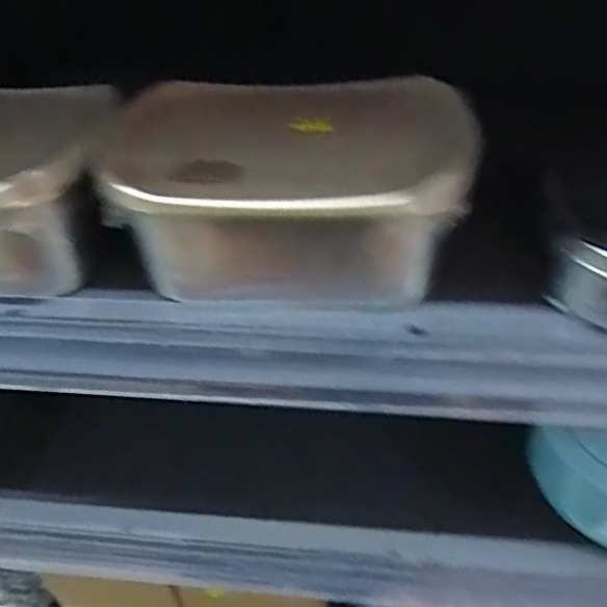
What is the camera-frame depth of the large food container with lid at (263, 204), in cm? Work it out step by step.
Edge pixels: (91, 165), (479, 165)
True size across the line of sight ≈ 21.1 cm
Apparent size = 479 - 91 = 388 px
Focal length ≈ 610 px
Distance = focal length · true size / apparent size = 610 · 21.1 / 388 = 33.2 cm
